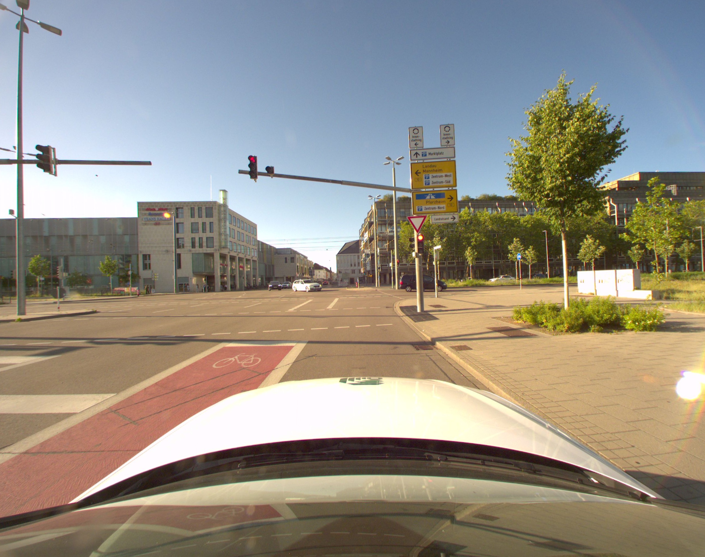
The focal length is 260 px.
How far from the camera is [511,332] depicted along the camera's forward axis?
6390 mm

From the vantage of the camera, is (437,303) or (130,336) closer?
(130,336)

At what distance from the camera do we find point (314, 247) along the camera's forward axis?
111 ft

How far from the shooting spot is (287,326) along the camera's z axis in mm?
8438

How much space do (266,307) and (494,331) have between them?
11.8m

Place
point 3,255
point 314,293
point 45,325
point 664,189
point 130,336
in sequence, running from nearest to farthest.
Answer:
point 130,336 < point 45,325 < point 664,189 < point 314,293 < point 3,255

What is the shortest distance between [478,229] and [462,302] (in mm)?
52152

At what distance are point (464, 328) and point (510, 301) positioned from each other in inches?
301

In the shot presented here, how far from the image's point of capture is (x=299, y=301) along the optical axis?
18.3m

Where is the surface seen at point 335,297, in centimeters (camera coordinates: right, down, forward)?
(-175, 162, 2140)

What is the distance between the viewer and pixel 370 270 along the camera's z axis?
6964cm

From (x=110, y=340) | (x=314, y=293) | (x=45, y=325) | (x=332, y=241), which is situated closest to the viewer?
(x=110, y=340)

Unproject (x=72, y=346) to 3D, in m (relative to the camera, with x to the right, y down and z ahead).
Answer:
(-6.80, 1.64, 6.30)

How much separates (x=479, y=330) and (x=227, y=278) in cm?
6985

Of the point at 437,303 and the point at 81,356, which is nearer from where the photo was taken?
the point at 81,356

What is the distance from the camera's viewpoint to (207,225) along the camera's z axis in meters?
61.5

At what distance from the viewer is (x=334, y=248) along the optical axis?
37.2 meters

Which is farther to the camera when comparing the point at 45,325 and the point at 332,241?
the point at 332,241

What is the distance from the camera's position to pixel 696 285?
1550cm

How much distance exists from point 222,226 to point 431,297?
59.3 m

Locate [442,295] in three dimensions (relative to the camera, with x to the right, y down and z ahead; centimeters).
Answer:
(656, 140, 2025)

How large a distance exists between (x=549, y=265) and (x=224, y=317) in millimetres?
81176

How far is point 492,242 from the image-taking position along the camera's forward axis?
57.9 metres
